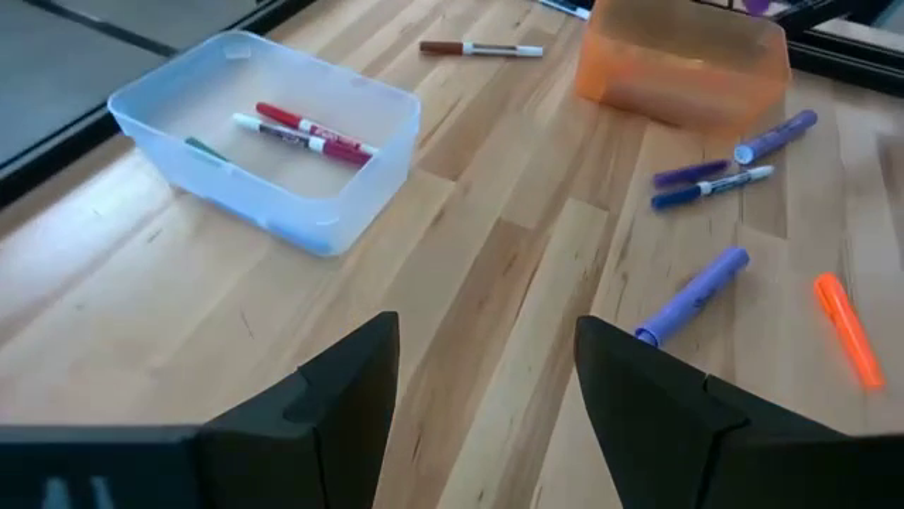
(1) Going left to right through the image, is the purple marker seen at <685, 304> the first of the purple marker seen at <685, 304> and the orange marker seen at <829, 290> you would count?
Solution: yes
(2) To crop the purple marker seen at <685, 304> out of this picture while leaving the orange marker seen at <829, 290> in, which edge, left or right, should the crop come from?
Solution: left
